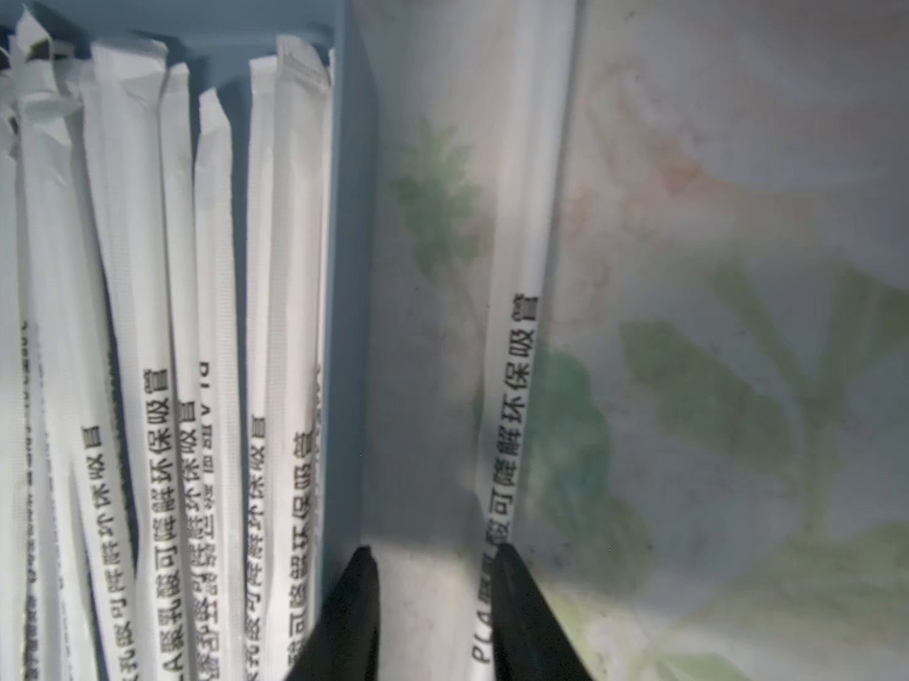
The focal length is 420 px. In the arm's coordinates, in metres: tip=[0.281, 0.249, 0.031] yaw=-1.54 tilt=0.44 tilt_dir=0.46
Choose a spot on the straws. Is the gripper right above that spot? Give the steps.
Straws: at (127, 229)
Where the gripper would land: (432, 522)
Gap right in the image ≈ -0.081 m
Gap up in the image ≈ 0.072 m
Image right, in the arm's axes = (cos(yaw), sin(yaw)) = (cos(-1.54), sin(-1.54)) = (0.031, -1.000)
Image up, in the arm's axes = (-sin(yaw), cos(yaw)) = (1.000, 0.031)
Move = gap right × image right + gap up × image up = -0.081 × (0.031, -1.000) + 0.072 × (1.000, 0.031) = (0.069, 0.083) m
Target = tip + move = (0.281, 0.249) + (0.069, 0.083) = (0.350, 0.332) m
Length of the move = √(0.069² + 0.083²) = 0.108 m
Lined up (within 0.02 m)? 0.108 ≥ 0.02, so no
